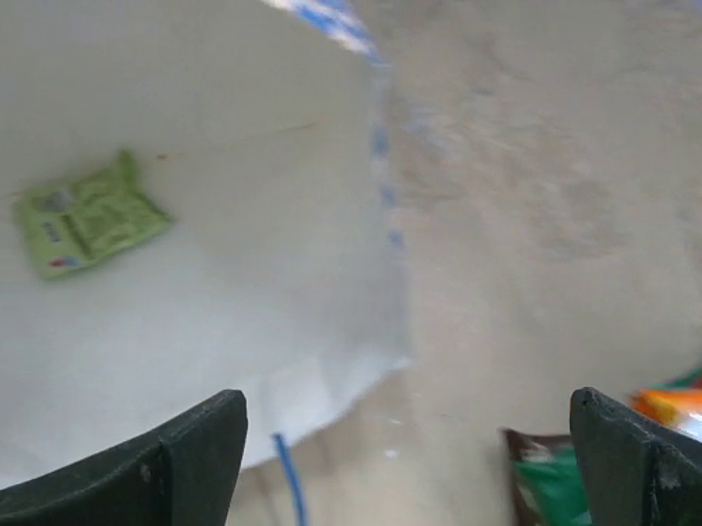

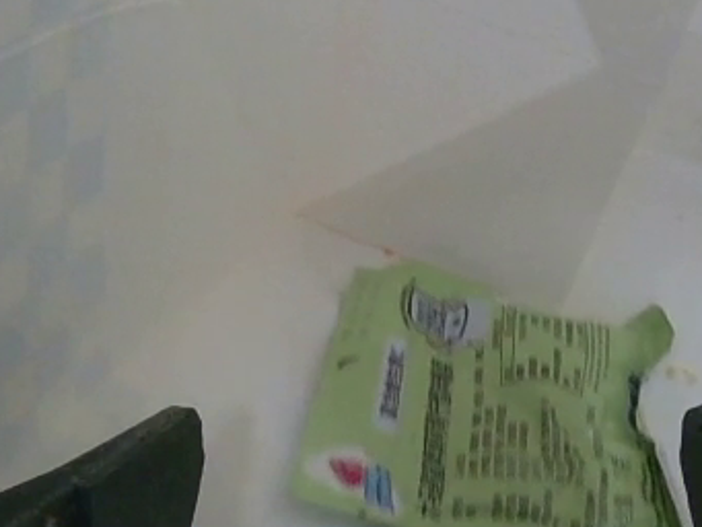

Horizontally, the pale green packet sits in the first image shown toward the left.
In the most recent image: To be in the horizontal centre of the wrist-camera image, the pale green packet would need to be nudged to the left.
